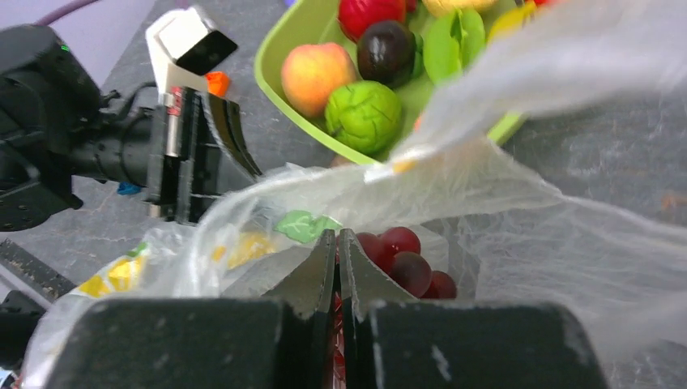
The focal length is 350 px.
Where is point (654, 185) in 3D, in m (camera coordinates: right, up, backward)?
(0.230, 0.007, -0.256)

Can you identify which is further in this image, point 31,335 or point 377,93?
point 31,335

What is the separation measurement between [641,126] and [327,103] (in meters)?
0.26

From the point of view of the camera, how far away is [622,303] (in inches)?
9.26

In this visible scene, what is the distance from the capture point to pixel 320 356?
0.06m

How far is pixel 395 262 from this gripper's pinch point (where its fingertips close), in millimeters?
32

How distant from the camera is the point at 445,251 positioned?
0.29 meters

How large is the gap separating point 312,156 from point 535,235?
0.764 feet

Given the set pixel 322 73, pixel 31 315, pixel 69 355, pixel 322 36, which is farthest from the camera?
pixel 31 315

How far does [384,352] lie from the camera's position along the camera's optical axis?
32mm

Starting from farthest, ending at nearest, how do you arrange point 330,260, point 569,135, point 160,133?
point 569,135, point 160,133, point 330,260

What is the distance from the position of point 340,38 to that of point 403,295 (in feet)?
1.34

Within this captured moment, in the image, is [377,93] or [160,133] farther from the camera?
[377,93]

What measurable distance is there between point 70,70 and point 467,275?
326 millimetres

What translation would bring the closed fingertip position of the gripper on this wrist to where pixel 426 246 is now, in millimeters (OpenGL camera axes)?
(72, -25, -143)

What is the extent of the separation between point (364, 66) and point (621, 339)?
301 mm

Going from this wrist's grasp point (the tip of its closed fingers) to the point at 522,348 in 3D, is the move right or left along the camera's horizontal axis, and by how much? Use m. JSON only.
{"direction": "right", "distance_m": 0.017}

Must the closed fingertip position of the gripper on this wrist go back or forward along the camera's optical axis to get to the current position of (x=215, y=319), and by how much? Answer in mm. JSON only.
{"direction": "back", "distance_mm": 116}

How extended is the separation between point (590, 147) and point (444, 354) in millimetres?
322

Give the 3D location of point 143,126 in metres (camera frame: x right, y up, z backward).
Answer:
(-0.153, 0.053, -0.268)

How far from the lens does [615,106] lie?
0.942ft

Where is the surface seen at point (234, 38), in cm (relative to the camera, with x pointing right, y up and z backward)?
(-16.8, 24.7, -54.6)

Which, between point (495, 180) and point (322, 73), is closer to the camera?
point (495, 180)

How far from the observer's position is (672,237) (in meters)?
0.24

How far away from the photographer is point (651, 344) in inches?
8.81

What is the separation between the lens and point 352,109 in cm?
30.5

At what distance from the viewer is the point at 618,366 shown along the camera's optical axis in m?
0.23
